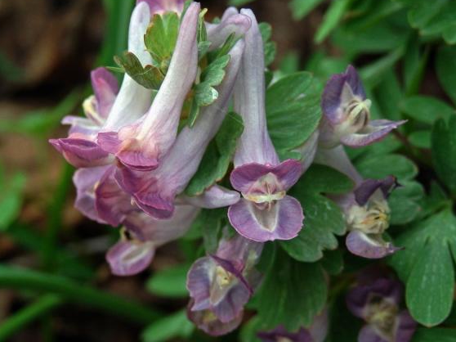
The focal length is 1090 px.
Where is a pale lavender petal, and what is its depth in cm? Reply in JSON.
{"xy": [182, 152], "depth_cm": 10.3}
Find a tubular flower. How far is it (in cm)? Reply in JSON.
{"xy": [261, 159], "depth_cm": 10.2}
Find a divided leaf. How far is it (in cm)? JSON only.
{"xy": [216, 155], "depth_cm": 10.5}
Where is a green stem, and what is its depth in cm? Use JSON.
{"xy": [47, 286], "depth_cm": 14.5}
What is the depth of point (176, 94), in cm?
10.1
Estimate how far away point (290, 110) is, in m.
0.11
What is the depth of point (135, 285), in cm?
19.6
